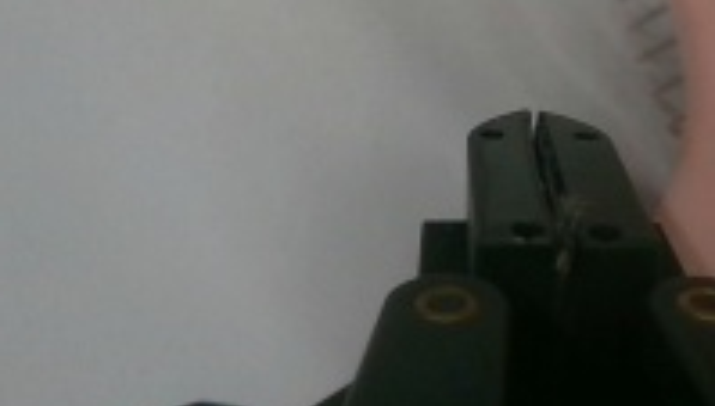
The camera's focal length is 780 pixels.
Q: Camera-wise, the spot at (393, 368) or the spot at (386, 16), which is closer?
[a] the spot at (386, 16)
[b] the spot at (393, 368)
A: b
Q: What distance is the spot at (432, 127) from the camera at?
[a] 0.128 m
[b] 0.066 m
A: a
Q: farther from camera: the spot at (368, 141) or the spot at (634, 249)?
[a] the spot at (634, 249)
[b] the spot at (368, 141)
A: b
Q: For the log: distance between the spot at (368, 141) and the spot at (386, 16)?
A: 0.022 m
